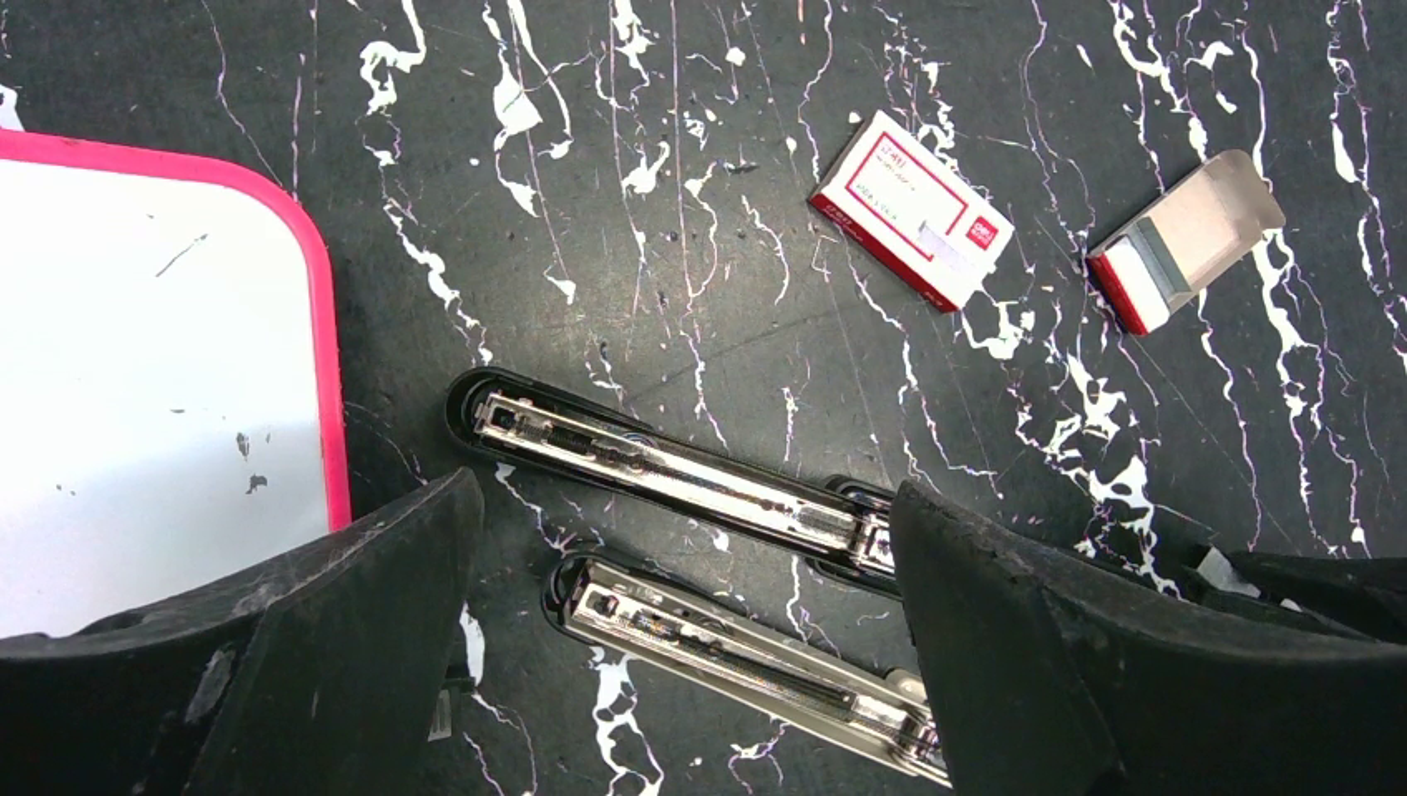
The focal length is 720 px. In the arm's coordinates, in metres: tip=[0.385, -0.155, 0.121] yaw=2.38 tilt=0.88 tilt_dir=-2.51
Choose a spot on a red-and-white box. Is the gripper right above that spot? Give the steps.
Red-and-white box: pixel (891, 194)
Going straight down, the gripper lands at: (629, 456)
Offset right in the picture ≈ 0.096 m
Offset up in the picture ≈ 0.091 m
Picture right, in the arm's axes = (cos(yaw), sin(yaw)) = (cos(2.38), sin(2.38)) = (-0.724, 0.690)
Picture up, in the arm's axes = (-sin(yaw), cos(yaw)) = (-0.690, -0.724)
Move = offset right × picture right + offset up × picture up = 0.096 × (-0.724, 0.690) + 0.091 × (-0.690, -0.724) = (-0.132, 0.000) m
New position = tip + move = (0.385, -0.155) + (-0.132, 0.000) = (0.253, -0.155) m
Length of the move = √((-0.132)² + 0.000²) = 0.132 m
Lined up (within 0.02 m)? 0.132 ≥ 0.02, so no
